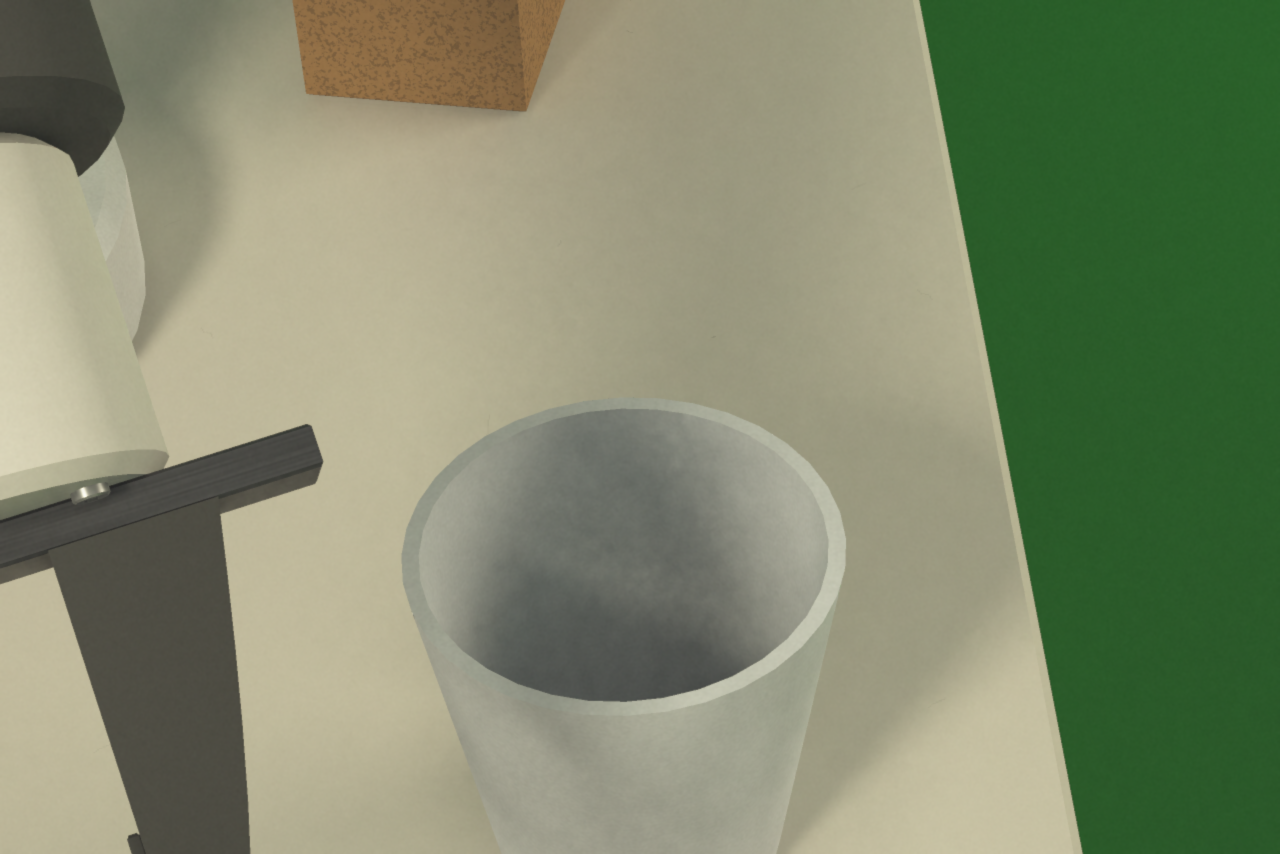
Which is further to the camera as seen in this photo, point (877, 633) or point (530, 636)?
point (877, 633)

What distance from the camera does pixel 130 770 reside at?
0.364 metres

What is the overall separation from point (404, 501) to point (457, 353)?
0.158 ft

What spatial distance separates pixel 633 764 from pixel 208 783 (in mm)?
121

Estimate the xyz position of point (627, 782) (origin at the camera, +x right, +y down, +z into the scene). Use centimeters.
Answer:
(-0.2, 6.0, 47.8)

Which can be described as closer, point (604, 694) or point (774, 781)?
point (774, 781)

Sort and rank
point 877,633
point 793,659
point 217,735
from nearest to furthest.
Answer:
point 217,735, point 793,659, point 877,633

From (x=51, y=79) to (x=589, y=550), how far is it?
0.195m

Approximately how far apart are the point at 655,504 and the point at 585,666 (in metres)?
0.039

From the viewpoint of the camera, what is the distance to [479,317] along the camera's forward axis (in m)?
0.651

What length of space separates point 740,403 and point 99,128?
265 mm

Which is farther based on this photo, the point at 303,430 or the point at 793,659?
the point at 793,659

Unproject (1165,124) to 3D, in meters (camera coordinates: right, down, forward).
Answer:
(0.317, -0.182, 1.715)

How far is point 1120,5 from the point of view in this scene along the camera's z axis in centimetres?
180.7

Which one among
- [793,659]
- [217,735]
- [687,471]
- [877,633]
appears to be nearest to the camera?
[217,735]

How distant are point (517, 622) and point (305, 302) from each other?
152 mm

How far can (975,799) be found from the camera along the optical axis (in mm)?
542

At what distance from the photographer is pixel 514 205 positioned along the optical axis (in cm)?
68.0

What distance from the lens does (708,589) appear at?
53.3 centimetres

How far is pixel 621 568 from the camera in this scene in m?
0.535

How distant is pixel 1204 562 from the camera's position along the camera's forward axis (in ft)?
4.750

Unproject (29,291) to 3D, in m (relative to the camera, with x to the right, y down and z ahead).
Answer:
(-0.077, -0.017, 0.358)

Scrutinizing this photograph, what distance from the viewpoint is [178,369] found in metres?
0.641
